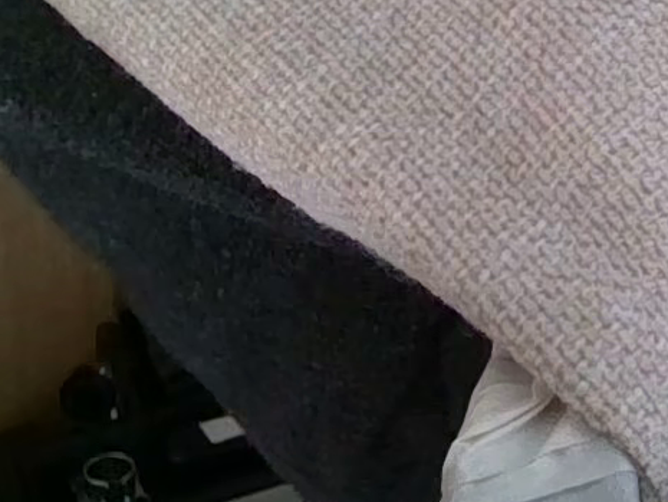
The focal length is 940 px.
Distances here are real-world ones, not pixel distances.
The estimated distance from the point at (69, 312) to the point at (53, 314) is 9mm.
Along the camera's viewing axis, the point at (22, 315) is 641mm out.
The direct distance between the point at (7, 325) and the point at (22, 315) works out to 10mm.
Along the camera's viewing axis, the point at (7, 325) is 641mm out.
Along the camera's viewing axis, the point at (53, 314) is 650mm out.
